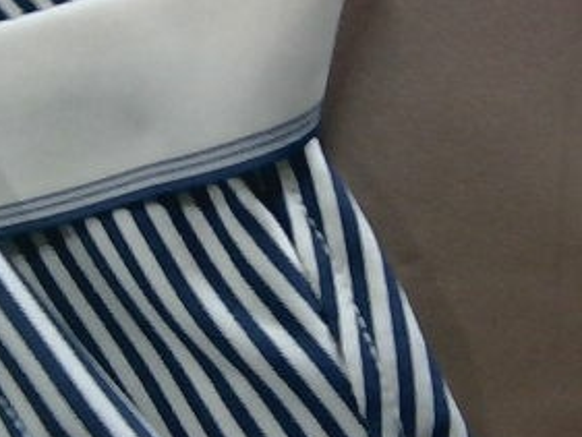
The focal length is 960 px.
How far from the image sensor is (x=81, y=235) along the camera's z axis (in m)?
0.181

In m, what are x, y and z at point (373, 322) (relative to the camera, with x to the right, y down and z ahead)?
(0.014, 0.018, 0.175)

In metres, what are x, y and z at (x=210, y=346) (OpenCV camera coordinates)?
(-0.015, 0.023, 0.175)

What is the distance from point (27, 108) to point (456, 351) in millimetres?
91

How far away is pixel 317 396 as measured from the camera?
17.3 cm

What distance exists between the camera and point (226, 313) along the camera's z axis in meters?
0.174

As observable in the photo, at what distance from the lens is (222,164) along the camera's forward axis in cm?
17.5

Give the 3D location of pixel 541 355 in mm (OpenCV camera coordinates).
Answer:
(43, 24, 179)

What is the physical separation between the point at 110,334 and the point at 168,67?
52 mm

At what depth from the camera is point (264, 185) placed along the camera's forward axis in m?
0.180

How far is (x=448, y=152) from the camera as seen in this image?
0.598 feet

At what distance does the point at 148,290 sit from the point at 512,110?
7.5cm

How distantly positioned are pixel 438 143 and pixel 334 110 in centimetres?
2.0

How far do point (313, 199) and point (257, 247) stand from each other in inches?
0.54

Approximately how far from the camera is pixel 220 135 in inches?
6.88

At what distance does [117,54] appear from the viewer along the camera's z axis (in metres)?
0.176

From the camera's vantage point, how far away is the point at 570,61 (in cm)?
18.1

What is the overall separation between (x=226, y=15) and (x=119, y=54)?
0.022 meters
